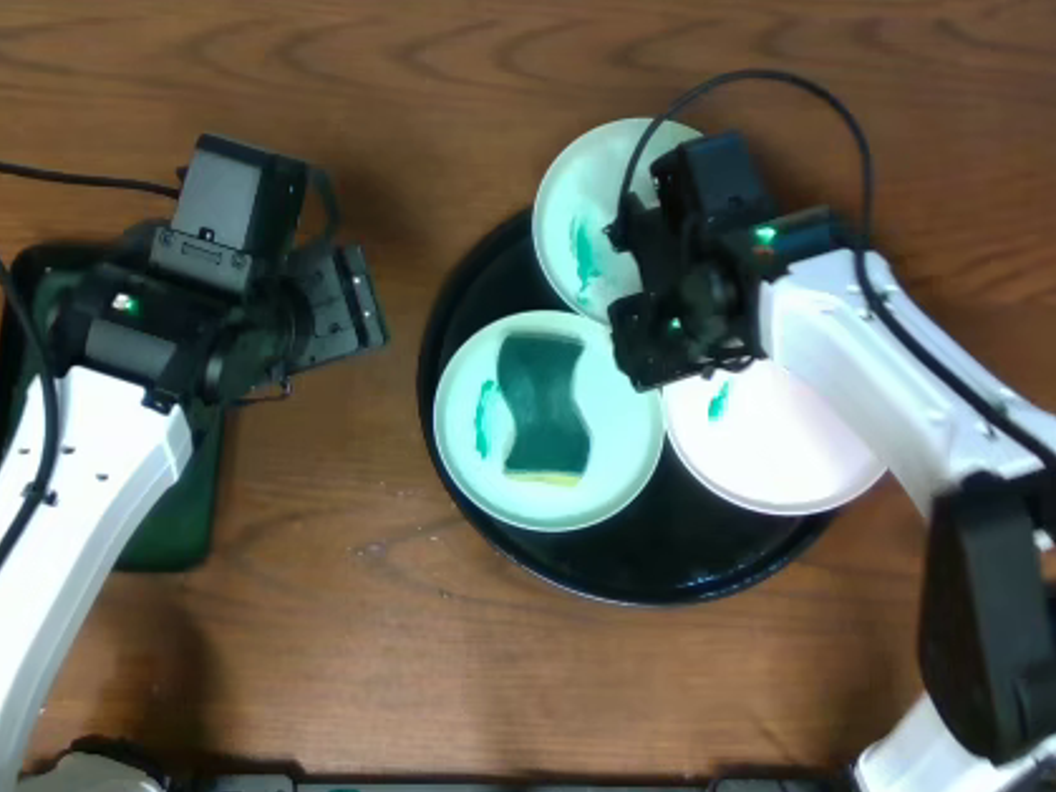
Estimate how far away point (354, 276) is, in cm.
68.9
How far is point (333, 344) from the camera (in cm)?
66.9
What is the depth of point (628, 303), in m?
0.806
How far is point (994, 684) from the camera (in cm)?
45.8
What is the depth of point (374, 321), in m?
0.682
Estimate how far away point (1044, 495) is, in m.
0.484
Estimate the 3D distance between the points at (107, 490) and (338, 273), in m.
0.239
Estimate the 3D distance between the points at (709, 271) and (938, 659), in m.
0.240
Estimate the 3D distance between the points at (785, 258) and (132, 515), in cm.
36.4
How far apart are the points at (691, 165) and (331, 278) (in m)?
0.232
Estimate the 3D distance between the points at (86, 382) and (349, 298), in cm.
21.0
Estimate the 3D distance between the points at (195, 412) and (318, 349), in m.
0.170
